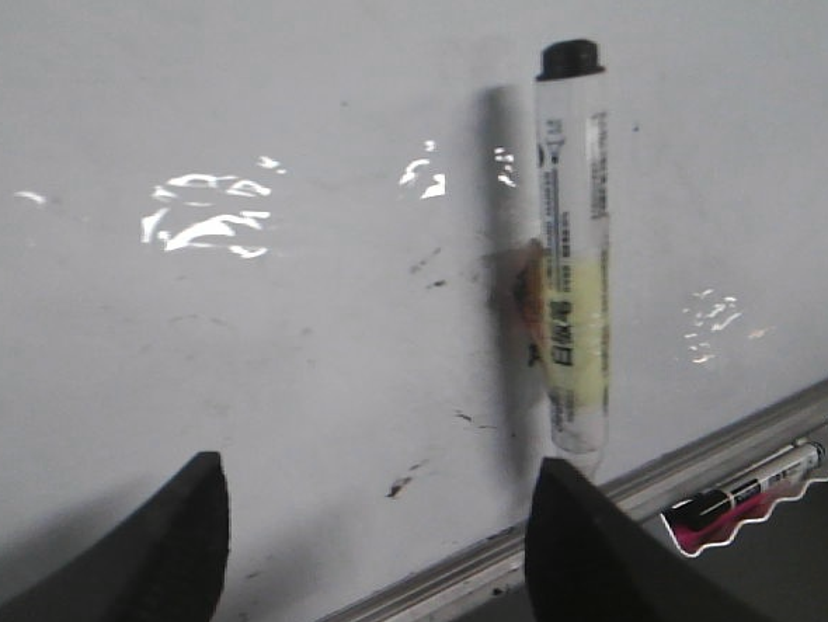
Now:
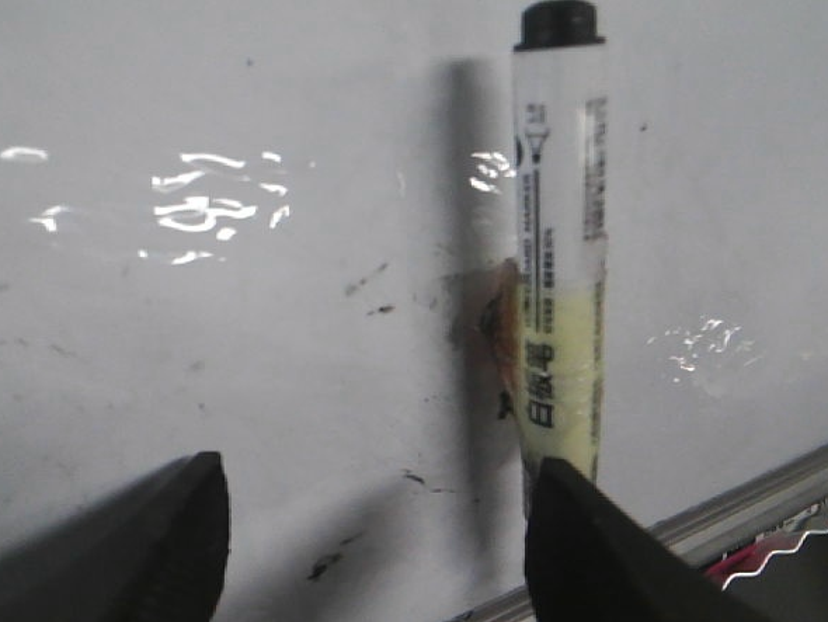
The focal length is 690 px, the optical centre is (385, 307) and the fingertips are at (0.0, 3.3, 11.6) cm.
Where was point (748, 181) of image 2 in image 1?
[725, 166]
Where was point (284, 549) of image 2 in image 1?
[368, 474]
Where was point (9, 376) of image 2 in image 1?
[185, 342]
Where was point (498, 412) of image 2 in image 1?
[528, 360]
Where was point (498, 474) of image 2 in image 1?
[530, 413]
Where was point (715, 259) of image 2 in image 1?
[699, 231]
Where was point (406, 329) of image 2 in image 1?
[455, 298]
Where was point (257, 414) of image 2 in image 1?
[348, 368]
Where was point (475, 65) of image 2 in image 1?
[504, 91]
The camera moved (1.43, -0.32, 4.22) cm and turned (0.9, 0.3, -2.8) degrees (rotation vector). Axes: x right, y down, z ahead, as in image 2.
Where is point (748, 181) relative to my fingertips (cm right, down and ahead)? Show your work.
Match in image 1: (725, 166)
Lens distortion: small
Without the rotation = (725, 166) rotated by (-0.9, -0.3, 2.8) degrees = (726, 194)
Disparity in x = 726 - 748 = -22 px
Pixels from centre = 726 - 385 = 341 px
Depth = (focal length * move right - pixels from centre * move ahead) / disparity = (690 * 1.43 - 341 * 4.22) / (-22) = (986.7 - 1439.02) / (-22) = -452.32 / (-22) = 20.6 cm
Right of the camera ≈ 10.7 cm
Down from the camera ≈ -3.7 cm
Offset = (right, down, depth) - fingertips = (10.7, -3.7, 20.6) - (0.0, 3.3, 11.6) = (10.7, -7.0, 9.0) cm
Would closing now pinch that exact spot? no
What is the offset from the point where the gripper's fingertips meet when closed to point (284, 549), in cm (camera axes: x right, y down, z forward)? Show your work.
Match in image 1: (368, 474)
Lens distortion: small
Without the rotation = (368, 474) rotated by (-0.9, -0.3, 2.8) degrees = (356, 484)
Disparity in x = 356 - 284 = 72 px
Pixels from centre = 356 - 385 = -29 px
Depth = (focal length * move right - pixels from centre * move ahead) / disparity = (690 * 1.43 - (-29) * 4.22) / 72 = (986.7 - (-122.38)) / 72 = 1109.08 / 72 = 15.4 cm
Right of the camera = (x - centre x) * depth / focal length = (284 - 385) * 15.4 / 690 = -2.3 cm
Down from the camera = (y - centre y) * depth / focal length = (549 - 307) * 15.4 / 690 = 5.4 cm
Offset = (right, down, depth) - fingertips = (-2.3, 5.4, 15.4) - (0.0, 3.3, 11.6) = (-2.3, 2.1, 3.8) cm
Would closing now pinch that exact spot? no
